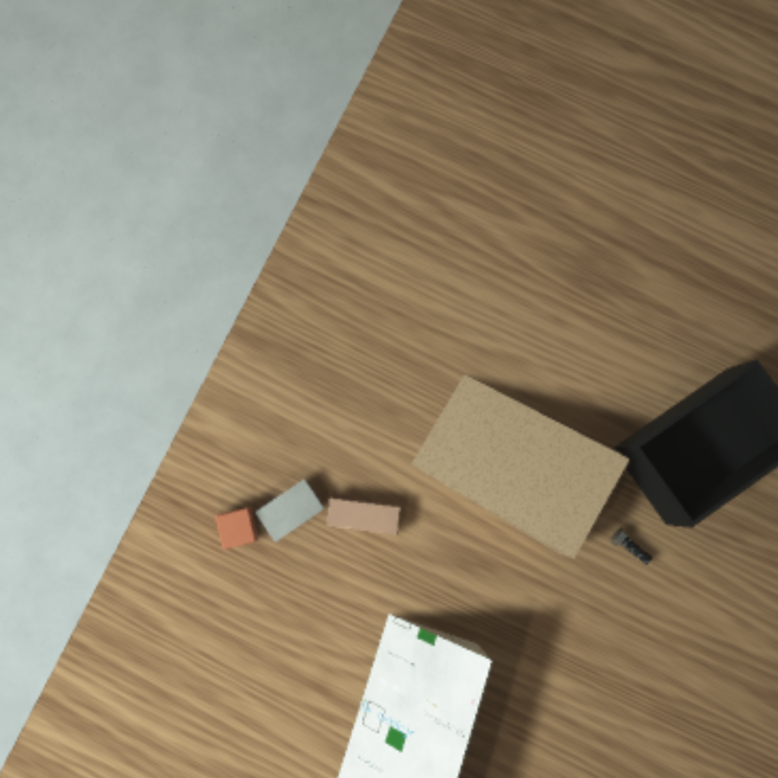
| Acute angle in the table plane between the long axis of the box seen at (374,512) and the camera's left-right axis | 7 deg |
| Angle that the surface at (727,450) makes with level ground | 0 deg |
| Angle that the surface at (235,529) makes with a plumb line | 90 deg |
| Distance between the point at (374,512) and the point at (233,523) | 5.0 inches |
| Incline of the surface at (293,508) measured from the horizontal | 0 deg |
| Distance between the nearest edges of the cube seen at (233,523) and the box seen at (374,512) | 2.5 inches |
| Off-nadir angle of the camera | 7 deg |
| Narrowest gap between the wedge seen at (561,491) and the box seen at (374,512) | 1.6 inches |
